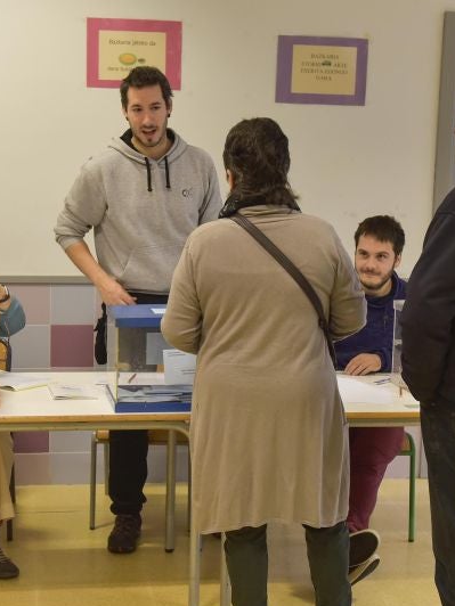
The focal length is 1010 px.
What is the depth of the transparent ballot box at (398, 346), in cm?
322.9
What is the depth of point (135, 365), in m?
2.887
